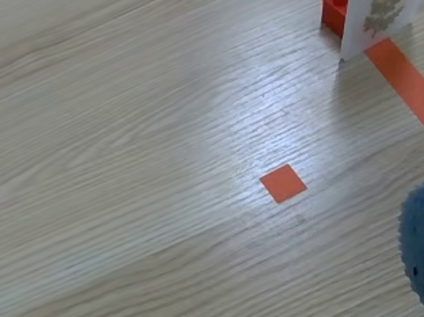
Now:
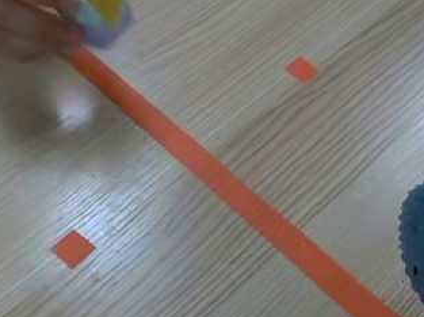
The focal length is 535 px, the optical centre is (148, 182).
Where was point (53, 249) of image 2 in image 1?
[262, 180]
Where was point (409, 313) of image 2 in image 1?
out of view
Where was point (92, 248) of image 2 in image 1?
[304, 188]
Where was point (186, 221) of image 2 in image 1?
[413, 183]
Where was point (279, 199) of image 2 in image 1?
out of view
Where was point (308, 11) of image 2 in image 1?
out of view
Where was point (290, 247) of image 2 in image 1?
out of view
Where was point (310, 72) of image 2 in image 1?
out of view
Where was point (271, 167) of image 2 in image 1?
out of view
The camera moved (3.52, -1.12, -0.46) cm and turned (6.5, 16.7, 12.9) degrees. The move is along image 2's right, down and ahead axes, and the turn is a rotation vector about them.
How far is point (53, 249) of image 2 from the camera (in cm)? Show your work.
Match in image 1: (262, 180)
Lens distortion: small
Without the rotation = (262, 180) rotated by (-6.5, -16.7, -12.9) degrees = (109, 233)
Shift in x = 109 − 53 = 56 px
Pixels from centre = 109 − 148 = -39 px
Depth = (focal length × move right − pixels from centre × move ahead) / shift = (535 × 3.52 − (-39) × (-0.46)) / 56 = (1883.2 − 17.94) / 56 = 1865.26 / 56 = 33.3 cm
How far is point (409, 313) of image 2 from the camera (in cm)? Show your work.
Match in image 1: out of view, so can't triangulate
Estimated depth ≈ 30.4 cm
